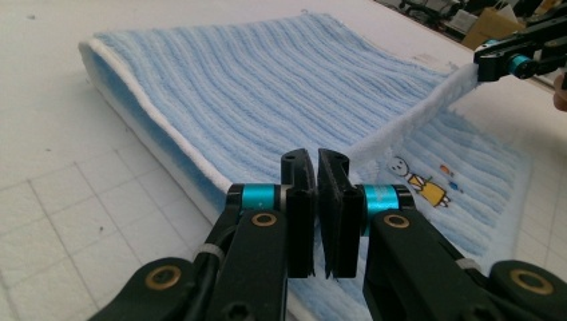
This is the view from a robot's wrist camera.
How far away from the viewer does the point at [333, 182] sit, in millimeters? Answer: about 87 mm
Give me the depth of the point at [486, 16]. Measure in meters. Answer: about 2.501 m
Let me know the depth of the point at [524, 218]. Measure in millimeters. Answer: about 208 mm
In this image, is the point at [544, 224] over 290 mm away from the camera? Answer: no
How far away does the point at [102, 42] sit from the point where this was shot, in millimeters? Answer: about 187 mm
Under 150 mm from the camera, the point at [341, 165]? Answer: yes
